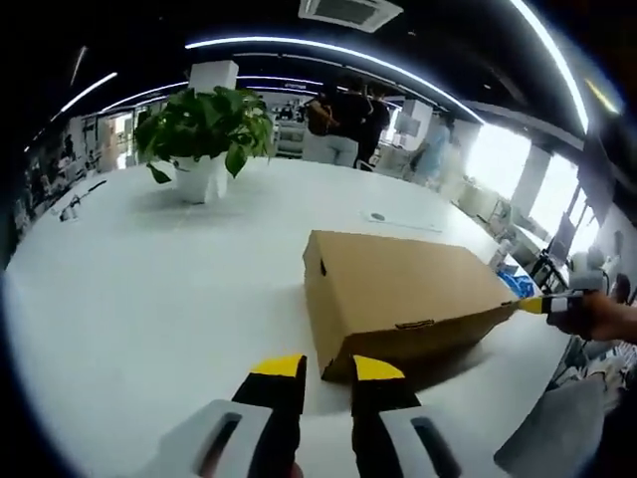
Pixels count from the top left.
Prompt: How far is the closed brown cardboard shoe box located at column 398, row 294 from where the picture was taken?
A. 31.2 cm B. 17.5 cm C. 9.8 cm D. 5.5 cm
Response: B

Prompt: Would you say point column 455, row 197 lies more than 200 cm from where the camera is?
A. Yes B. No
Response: A

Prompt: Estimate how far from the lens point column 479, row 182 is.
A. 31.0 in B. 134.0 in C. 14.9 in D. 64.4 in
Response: B

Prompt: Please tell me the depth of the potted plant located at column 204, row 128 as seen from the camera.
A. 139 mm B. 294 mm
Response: B

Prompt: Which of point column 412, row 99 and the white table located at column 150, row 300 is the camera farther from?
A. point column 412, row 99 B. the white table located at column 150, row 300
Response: A

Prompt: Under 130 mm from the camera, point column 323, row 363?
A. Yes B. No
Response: B

